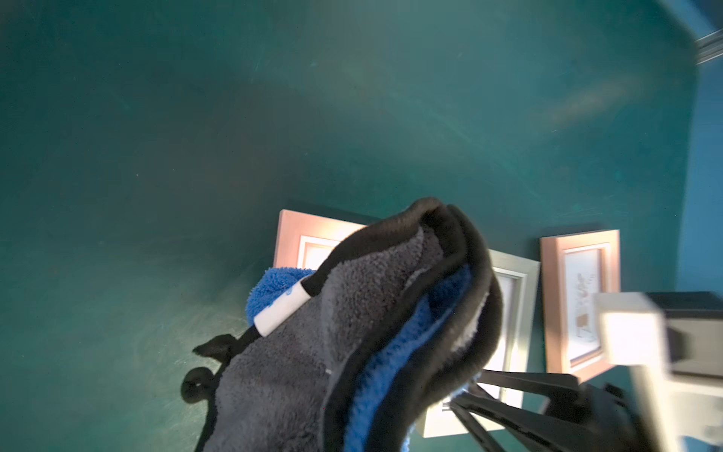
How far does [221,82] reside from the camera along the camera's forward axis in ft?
0.669

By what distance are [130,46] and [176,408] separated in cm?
25.6

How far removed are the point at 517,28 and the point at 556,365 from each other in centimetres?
41.8

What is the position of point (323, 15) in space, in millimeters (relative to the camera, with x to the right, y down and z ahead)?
(-32, -187, 232)

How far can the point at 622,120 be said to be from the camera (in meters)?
0.407

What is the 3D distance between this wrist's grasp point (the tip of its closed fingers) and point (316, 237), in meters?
0.136

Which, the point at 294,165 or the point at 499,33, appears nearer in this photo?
the point at 294,165

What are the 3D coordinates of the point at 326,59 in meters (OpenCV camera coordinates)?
(-0.029, -0.150, 0.234)

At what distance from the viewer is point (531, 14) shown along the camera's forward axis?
1.077ft

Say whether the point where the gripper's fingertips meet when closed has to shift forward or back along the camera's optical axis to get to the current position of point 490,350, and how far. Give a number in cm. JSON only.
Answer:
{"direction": "back", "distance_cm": 2.6}

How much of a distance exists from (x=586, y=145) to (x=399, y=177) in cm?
32.3

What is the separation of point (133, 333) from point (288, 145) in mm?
179

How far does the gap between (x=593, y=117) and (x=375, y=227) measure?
1.588 ft

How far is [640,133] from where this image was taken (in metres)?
0.427

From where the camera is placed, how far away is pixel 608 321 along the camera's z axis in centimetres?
13.3

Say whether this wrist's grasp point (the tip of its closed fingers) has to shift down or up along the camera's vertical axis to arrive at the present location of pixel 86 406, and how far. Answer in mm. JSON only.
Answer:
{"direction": "down", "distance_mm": 64}

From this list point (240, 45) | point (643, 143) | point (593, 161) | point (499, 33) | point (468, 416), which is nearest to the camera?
point (468, 416)

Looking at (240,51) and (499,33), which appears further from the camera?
(499,33)

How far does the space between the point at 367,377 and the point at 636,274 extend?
0.600 metres

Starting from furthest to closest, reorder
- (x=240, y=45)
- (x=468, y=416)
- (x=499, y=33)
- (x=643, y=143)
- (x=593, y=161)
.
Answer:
1. (x=643, y=143)
2. (x=593, y=161)
3. (x=499, y=33)
4. (x=240, y=45)
5. (x=468, y=416)

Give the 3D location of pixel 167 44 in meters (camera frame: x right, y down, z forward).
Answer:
(-0.144, -0.133, 0.191)

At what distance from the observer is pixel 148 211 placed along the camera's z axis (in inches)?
7.37

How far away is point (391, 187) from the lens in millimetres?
259

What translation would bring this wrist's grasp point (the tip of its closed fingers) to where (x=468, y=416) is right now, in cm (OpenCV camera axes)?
(8.1, 7.6, 9.0)

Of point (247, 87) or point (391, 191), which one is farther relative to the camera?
point (391, 191)

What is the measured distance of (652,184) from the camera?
1.458ft

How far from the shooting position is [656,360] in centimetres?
11.8
